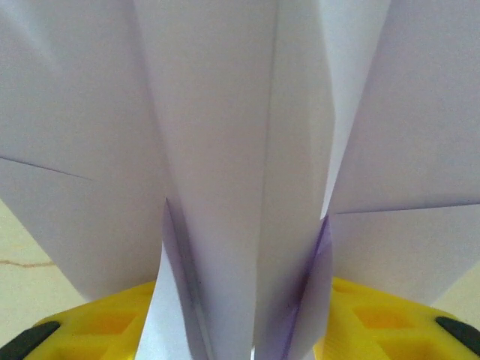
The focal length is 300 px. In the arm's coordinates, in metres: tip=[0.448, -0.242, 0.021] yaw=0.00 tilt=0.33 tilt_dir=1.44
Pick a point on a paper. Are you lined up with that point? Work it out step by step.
Paper: at (409, 254)
Going straight down, the gripper lands at: (245, 289)
Gap right in the image ≈ 0.053 m
Gap up in the image ≈ 0.011 m
Image right, in the arm's axes = (cos(yaw), sin(yaw)) = (cos(0.00), sin(0.00)) = (1.000, 0.000)
Image up, in the arm's axes = (-sin(yaw), cos(yaw)) = (0.000, 1.000)
Move = gap right × image right + gap up × image up = 0.053 × (1.000, 0.000) + 0.011 × (0.000, 1.000) = (0.053, 0.011) m
Target = tip + move = (0.448, -0.242) + (0.053, 0.011) = (0.501, -0.231) m
Distance to move = √(0.053² + 0.011²) = 0.054 m
Lined up (within 0.02 m)? 0.054 ≥ 0.02, so no
